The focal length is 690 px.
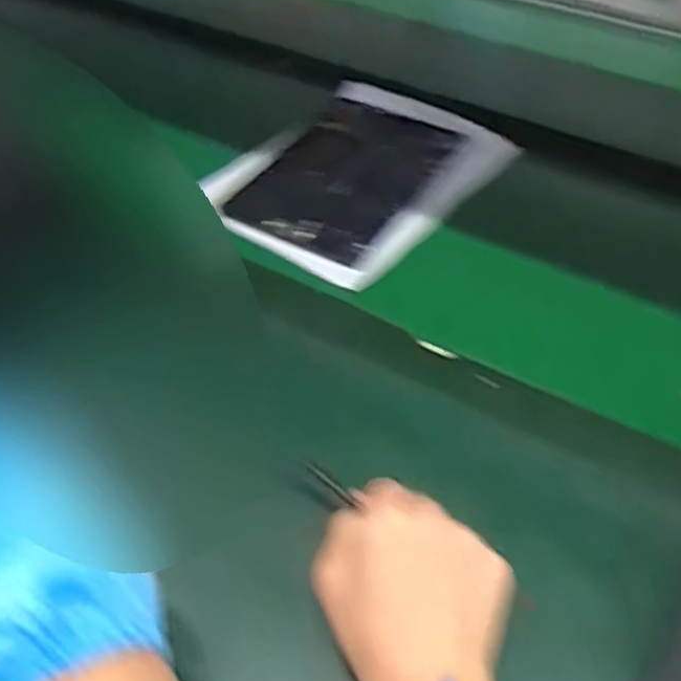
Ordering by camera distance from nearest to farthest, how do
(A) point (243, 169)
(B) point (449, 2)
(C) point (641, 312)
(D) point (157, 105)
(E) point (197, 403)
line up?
(E) point (197, 403), (C) point (641, 312), (A) point (243, 169), (D) point (157, 105), (B) point (449, 2)

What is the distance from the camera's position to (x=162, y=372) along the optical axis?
502mm

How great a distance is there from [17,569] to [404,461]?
10.96 inches

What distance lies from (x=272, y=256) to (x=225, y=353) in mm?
117

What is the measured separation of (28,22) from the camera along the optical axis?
3.214ft

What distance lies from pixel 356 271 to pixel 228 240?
0.376 feet

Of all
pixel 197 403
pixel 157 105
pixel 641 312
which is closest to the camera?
pixel 197 403

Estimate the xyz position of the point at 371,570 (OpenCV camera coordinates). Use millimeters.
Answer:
(16, 121, 364)

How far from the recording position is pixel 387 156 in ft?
2.276

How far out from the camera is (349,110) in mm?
756

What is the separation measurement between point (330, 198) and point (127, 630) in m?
0.477

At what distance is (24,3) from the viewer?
0.991 metres

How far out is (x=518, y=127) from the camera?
723 millimetres

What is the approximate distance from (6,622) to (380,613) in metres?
0.185

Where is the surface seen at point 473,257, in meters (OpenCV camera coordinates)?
(0.114, -0.072, 0.594)

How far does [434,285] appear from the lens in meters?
0.589

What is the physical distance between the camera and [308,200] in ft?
2.153

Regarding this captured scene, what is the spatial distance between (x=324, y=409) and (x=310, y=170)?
11.37 inches

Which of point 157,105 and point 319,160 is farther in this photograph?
point 157,105

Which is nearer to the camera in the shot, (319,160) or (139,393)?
(139,393)

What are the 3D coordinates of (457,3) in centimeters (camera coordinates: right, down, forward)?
(17.3, -49.9, 102.2)

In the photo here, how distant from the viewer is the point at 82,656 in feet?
0.783
